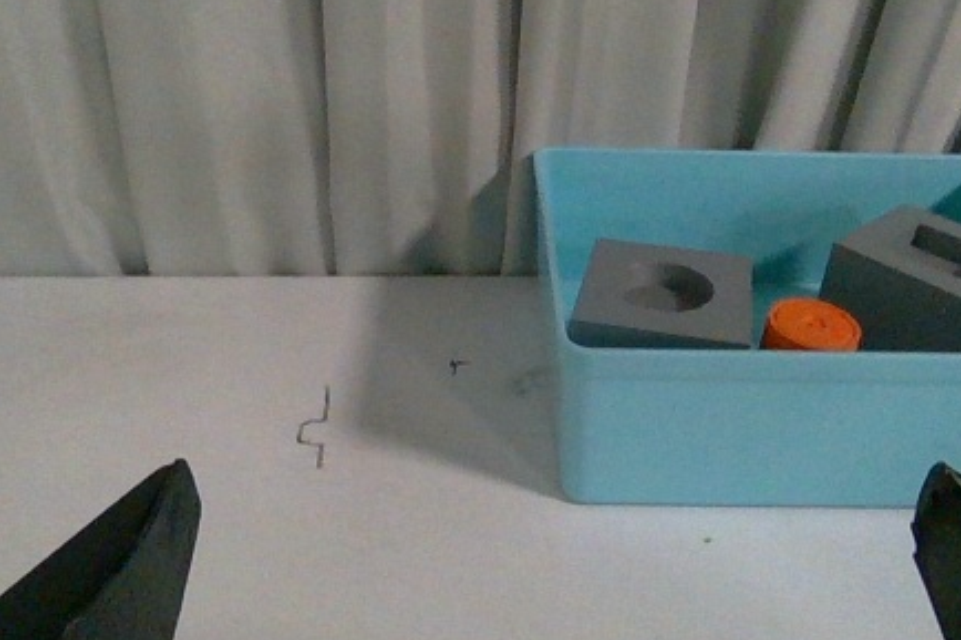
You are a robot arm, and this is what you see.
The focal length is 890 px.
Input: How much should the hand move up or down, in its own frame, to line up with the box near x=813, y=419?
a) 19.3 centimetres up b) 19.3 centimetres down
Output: b)
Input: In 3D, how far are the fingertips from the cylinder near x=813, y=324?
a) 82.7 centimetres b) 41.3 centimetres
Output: b)
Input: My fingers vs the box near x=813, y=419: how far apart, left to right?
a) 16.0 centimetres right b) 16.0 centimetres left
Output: a)
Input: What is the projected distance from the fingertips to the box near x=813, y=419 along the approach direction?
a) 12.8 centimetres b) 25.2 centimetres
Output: b)
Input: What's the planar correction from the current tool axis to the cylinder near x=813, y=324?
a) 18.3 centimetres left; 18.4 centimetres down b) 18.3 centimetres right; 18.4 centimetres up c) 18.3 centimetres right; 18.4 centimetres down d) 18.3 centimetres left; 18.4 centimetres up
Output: c)
